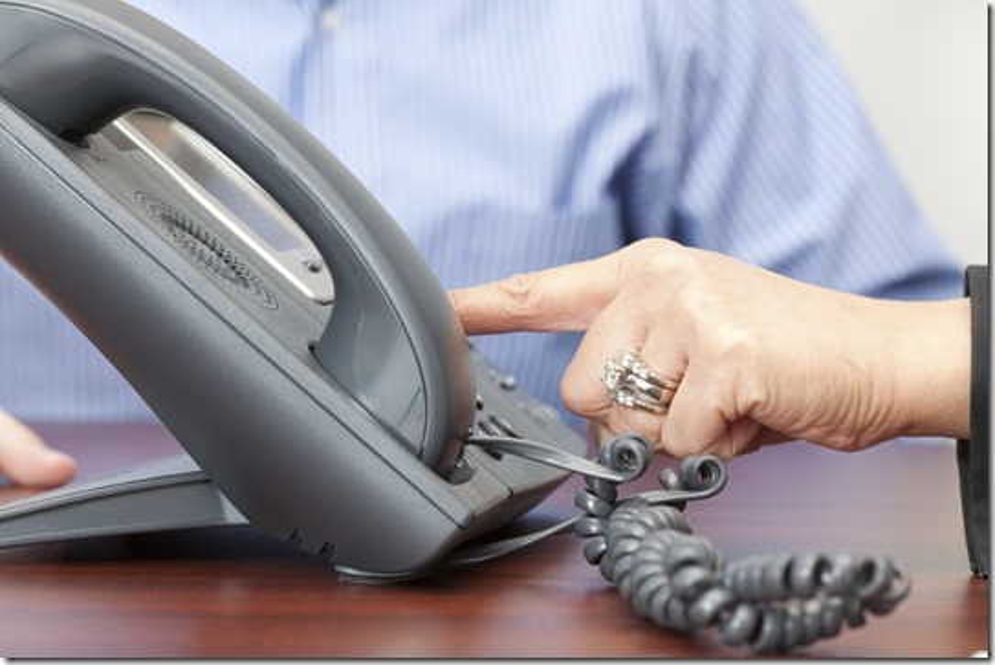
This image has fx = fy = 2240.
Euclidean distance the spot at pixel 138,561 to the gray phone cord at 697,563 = 8.0 inches
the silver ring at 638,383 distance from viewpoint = 34.1 inches
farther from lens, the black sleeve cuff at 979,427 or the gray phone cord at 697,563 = The black sleeve cuff
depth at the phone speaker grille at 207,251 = 29.7 inches
